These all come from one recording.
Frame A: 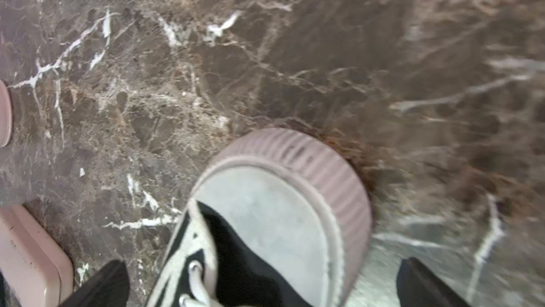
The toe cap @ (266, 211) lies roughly 26 millimeters from the fingertips.
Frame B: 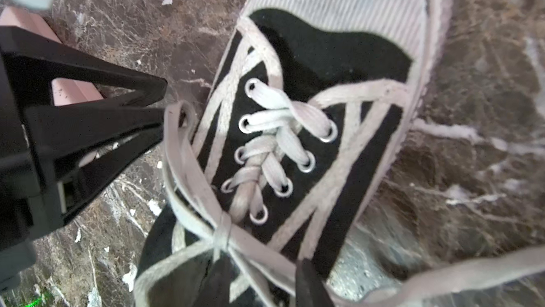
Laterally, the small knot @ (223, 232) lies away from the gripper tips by 14 millimeters left.
